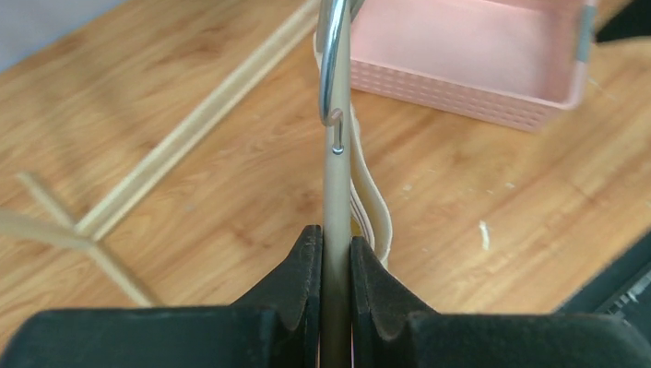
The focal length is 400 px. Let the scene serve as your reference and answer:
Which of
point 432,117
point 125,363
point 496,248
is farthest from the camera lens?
point 432,117

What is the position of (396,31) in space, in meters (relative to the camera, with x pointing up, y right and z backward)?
(0.213, 0.101, -0.557)

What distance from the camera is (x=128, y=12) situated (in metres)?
0.610

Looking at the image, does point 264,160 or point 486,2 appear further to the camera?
point 486,2

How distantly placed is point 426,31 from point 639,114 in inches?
11.69

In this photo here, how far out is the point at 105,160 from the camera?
0.537 meters

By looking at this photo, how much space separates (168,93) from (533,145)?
491 mm

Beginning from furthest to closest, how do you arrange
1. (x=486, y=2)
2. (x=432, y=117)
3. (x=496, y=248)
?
(x=486, y=2) > (x=432, y=117) > (x=496, y=248)

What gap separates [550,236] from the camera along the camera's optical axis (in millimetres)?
455

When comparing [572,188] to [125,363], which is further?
[572,188]

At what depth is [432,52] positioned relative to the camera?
541 millimetres

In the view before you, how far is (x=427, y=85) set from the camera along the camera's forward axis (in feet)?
1.516

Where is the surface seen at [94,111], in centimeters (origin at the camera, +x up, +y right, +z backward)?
(10.0, -31.9, -56.2)

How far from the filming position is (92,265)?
1.620 feet

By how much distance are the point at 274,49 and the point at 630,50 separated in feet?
1.581

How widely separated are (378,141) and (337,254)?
0.398 meters

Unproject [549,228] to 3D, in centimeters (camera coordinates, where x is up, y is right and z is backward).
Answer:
(-5.3, 26.5, -45.7)

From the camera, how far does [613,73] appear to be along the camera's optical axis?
0.511m

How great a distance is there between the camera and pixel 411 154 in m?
0.502

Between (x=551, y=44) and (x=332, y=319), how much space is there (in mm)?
557

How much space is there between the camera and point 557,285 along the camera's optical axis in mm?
437

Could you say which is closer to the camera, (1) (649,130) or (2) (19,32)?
(1) (649,130)

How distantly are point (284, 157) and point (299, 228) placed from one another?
95mm
